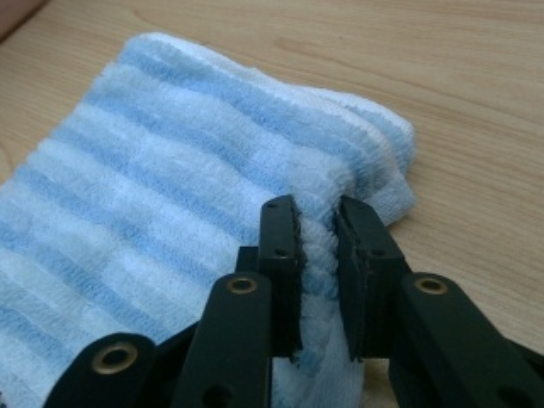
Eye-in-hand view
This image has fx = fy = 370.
Is the spot at pixel (247,172) more in the foreground than the spot at pixel (5,148)? (Y/N)

Y

Is the spot at pixel (391,293) more in the foreground than the spot at pixel (504,67)? (Y/N)

Y

Is the spot at pixel (442,254) more in the foreground than the spot at pixel (22,147)? (Y/N)

Y

How far do you reckon the spot at pixel (442,254) is from the spot at pixel (391,293)?

It's about 1.8 inches.

So how far is the spot at pixel (22,147) from the spot at pixel (5,148)?

About 0.3 inches, straight-line.

The spot at pixel (328,320) is how far from the camera?

I'd say 3.2 inches.

